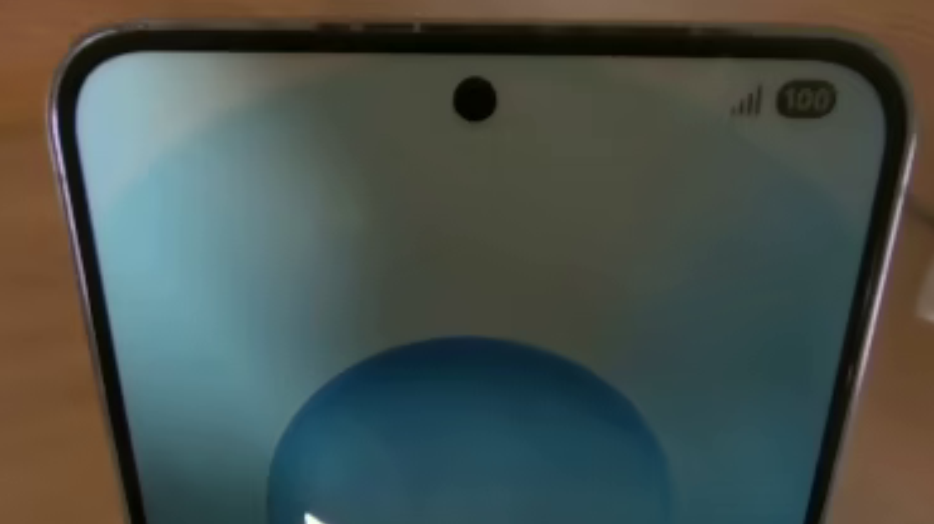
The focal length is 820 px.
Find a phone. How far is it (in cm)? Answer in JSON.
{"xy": [484, 253], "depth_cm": 7.9}
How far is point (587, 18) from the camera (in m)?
0.228
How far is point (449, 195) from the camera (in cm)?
7.7
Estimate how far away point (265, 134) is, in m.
0.075
